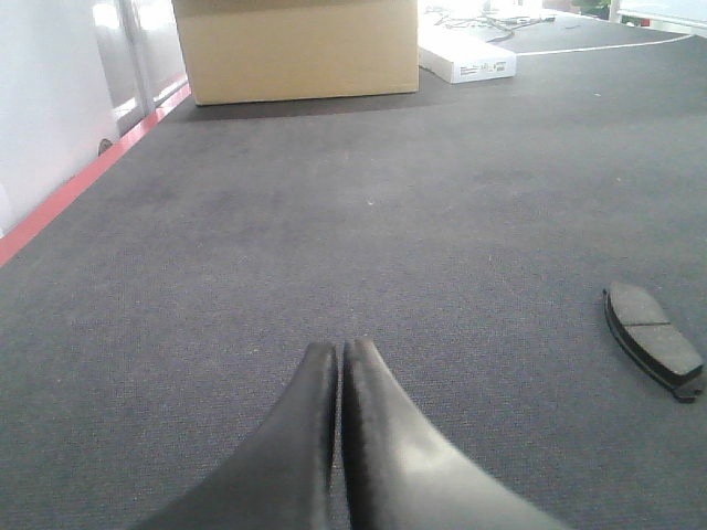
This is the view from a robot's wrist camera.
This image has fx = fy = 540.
What's the additional depth of point (359, 69) compared with point (694, 416), in cm?
77.1 centimeters
What's the additional depth of point (376, 252) compared with point (614, 496), in cm?
23.5 centimeters
What's the additional depth of point (482, 62) compared with point (513, 339), in cm?
75.5 centimeters
Please give distance of point (614, 496) from point (376, 252). Answer in cm.
28.2 centimeters
How far into the scene is point (98, 94), counting from the camera, in cm?
93.7 centimeters
Based on this photo, what's the distance between point (513, 339) and point (694, 416), in cm?
11.1 centimeters
How far does point (359, 69) sit from point (98, 94), in cm?
48.1 centimeters
